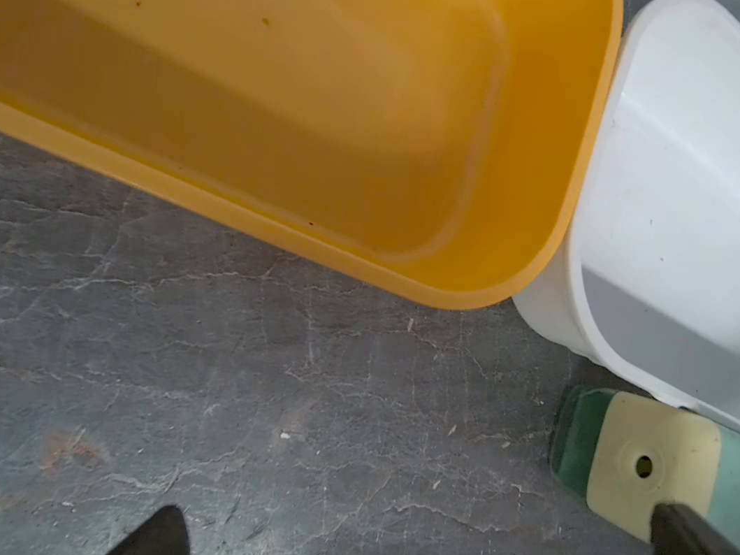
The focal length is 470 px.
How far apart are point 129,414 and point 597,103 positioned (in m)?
0.204

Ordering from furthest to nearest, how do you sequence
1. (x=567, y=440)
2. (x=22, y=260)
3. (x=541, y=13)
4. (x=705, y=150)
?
(x=705, y=150) > (x=567, y=440) > (x=541, y=13) > (x=22, y=260)

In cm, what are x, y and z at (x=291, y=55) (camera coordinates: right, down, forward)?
(-3.1, -8.5, 19.5)

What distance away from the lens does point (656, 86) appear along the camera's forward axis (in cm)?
24.1

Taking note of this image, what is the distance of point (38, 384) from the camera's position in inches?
6.76

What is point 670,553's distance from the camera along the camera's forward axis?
8.1 centimetres

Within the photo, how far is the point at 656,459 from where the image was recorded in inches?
7.26

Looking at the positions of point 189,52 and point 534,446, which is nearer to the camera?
point 189,52

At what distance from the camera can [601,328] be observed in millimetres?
252

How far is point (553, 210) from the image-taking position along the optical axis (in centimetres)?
16.7

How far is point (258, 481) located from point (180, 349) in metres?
0.059

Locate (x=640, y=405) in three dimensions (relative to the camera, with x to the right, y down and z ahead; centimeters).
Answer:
(12.2, 5.4, 20.0)

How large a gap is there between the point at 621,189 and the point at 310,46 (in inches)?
7.23

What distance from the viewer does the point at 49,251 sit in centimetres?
17.2

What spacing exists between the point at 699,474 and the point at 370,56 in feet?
0.692

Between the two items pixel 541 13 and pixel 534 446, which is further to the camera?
pixel 534 446

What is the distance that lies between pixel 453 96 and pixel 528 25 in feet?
0.150

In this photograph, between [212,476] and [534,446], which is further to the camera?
[534,446]

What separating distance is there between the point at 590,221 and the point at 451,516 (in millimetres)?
161

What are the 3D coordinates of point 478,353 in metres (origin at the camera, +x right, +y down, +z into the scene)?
(0.055, 0.035, 0.229)

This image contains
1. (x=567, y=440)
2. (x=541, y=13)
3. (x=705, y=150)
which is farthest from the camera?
(x=705, y=150)

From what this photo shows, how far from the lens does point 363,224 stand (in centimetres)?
20.5

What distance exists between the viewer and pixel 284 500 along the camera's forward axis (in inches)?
7.83
